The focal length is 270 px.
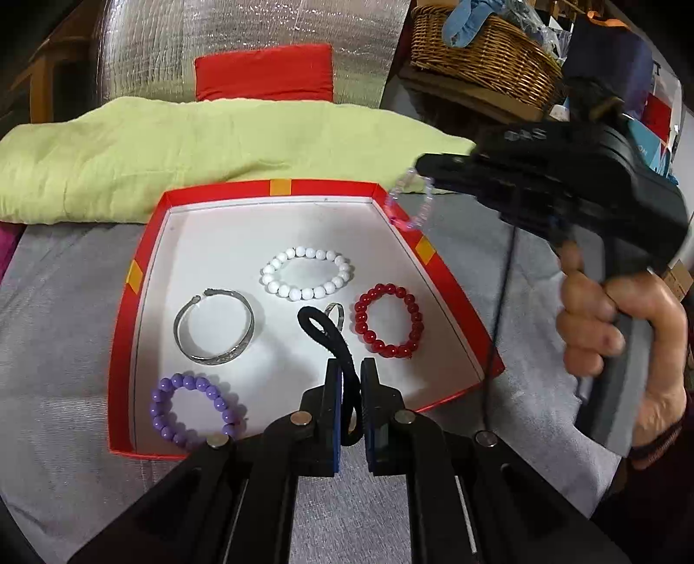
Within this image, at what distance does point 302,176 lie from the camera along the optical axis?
0.307 m

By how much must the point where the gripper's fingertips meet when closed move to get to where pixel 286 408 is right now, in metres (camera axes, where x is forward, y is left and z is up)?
(0.022, 0.037, -0.033)

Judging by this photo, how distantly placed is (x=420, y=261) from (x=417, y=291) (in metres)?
0.038

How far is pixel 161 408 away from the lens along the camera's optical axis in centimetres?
12.9

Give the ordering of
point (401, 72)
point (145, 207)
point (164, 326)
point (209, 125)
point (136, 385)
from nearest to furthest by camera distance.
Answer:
point (136, 385) < point (164, 326) < point (145, 207) < point (209, 125) < point (401, 72)

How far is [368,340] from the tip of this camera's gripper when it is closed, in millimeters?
58

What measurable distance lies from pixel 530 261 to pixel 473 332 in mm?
262

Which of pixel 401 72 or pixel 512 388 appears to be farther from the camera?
pixel 401 72

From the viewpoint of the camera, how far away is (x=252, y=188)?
0.272m

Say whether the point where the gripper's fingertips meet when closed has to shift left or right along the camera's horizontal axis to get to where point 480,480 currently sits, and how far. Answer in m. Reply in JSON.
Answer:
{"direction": "right", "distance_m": 0.035}

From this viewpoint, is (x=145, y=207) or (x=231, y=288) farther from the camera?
(x=145, y=207)

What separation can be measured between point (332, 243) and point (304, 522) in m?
0.235

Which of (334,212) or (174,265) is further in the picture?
(334,212)

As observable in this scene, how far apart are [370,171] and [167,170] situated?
0.258 metres

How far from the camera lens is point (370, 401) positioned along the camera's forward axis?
0.089 metres

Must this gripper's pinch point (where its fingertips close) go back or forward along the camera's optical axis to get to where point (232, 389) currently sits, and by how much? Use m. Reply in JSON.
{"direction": "forward", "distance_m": 0.021}

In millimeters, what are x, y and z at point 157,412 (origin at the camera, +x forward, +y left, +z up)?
(125, 119, -72)

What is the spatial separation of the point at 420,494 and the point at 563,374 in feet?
0.906

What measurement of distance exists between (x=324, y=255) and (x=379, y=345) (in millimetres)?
99

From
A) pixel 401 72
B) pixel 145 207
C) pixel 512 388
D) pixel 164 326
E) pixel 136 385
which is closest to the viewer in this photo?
pixel 136 385

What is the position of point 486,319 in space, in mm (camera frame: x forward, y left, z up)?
(242, -141, -22)

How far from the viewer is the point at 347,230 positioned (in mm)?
277

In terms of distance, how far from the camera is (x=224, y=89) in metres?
0.512

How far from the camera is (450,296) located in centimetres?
22.2

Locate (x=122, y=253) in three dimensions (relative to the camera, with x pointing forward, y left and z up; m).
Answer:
(0.206, 0.238, 0.048)

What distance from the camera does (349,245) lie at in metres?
0.261

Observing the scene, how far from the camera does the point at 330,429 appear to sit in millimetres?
77
